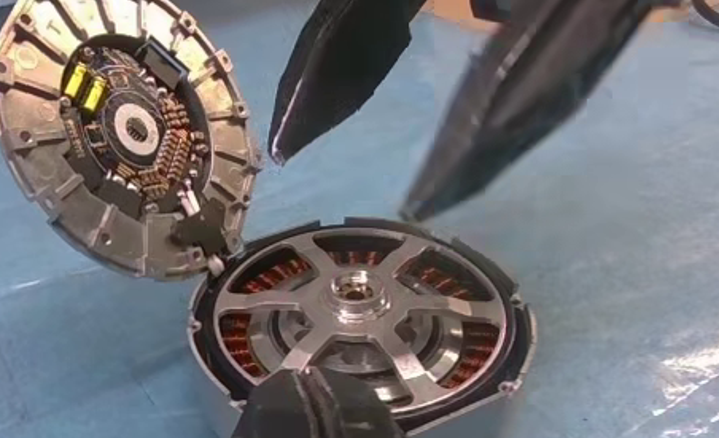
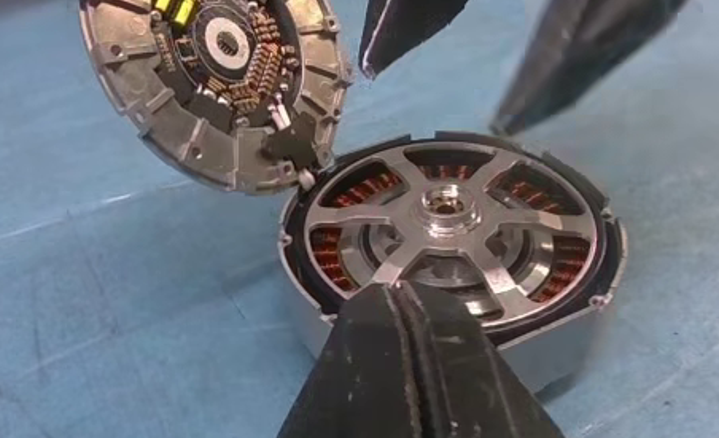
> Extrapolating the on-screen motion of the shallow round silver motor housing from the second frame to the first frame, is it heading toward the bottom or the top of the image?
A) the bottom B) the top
A
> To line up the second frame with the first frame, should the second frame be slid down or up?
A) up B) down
B
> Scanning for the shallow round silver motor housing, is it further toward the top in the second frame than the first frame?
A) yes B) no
A
